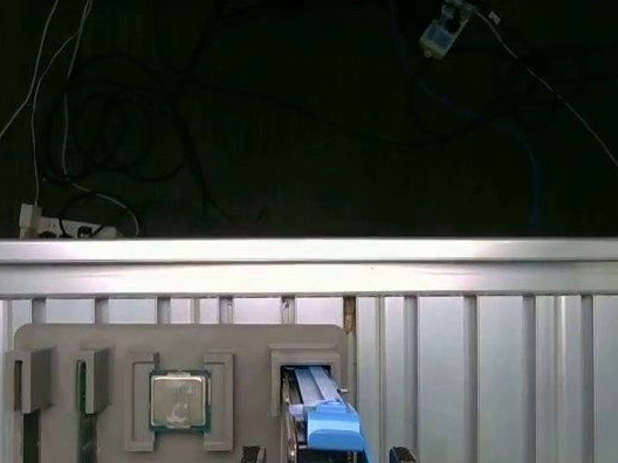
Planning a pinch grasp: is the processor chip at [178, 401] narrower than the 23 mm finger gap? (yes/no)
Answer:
No.
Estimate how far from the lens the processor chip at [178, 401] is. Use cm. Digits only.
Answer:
27.5
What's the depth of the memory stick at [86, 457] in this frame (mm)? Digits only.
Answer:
270
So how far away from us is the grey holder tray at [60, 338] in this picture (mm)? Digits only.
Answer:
283
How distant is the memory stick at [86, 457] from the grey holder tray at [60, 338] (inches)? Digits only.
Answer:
2.9
